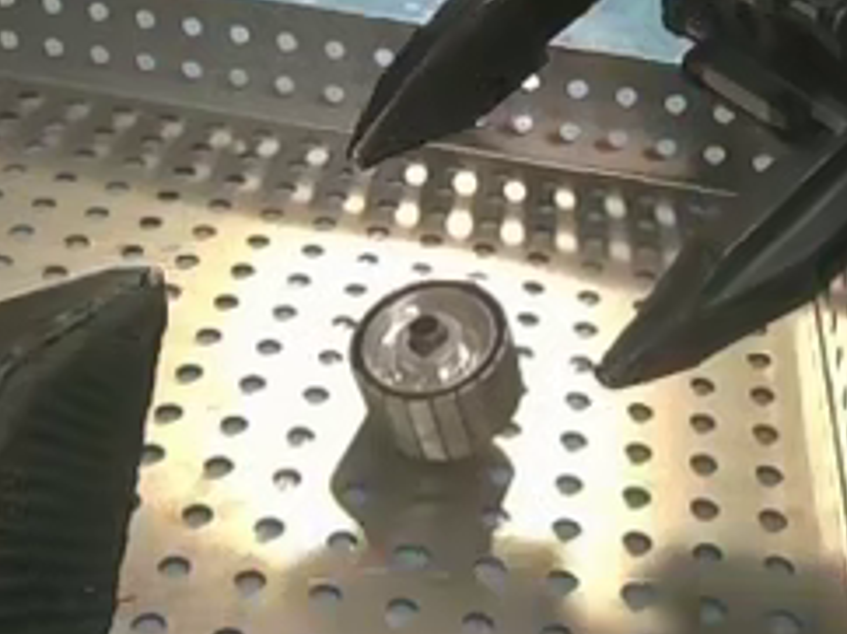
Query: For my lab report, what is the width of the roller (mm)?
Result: 34 mm
